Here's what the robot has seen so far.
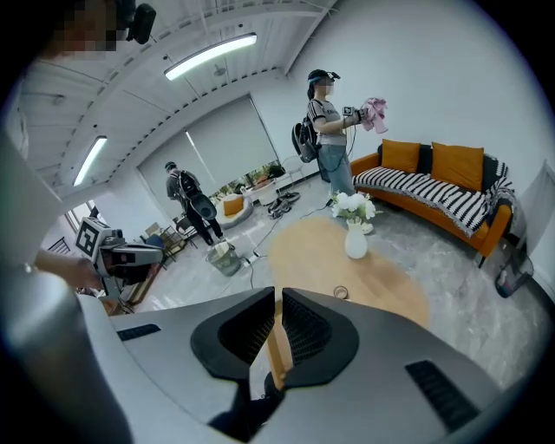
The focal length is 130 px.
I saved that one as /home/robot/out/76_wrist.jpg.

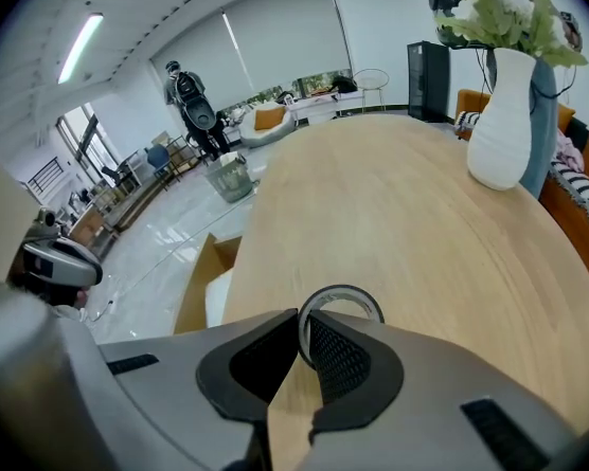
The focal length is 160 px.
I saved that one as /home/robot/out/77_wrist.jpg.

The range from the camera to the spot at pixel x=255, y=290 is 17 cm.
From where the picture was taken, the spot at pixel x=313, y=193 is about 25 cm away.
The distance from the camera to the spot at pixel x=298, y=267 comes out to 17 cm.
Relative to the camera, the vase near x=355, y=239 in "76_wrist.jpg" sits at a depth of 50 cm.
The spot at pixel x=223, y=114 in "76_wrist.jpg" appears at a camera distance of 240 cm.
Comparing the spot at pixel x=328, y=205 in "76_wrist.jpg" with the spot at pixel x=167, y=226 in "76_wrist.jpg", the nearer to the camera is the spot at pixel x=328, y=205 in "76_wrist.jpg".
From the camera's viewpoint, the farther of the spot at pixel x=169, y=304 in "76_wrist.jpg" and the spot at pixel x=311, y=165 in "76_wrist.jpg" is the spot at pixel x=311, y=165 in "76_wrist.jpg".
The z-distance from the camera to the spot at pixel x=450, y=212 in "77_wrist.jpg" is 15 cm.
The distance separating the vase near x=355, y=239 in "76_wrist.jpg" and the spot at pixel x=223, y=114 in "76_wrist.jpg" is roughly 364 cm.
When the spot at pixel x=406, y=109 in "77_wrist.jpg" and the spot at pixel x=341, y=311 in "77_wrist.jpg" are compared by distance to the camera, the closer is the spot at pixel x=341, y=311 in "77_wrist.jpg".
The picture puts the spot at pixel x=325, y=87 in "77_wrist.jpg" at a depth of 212 cm.
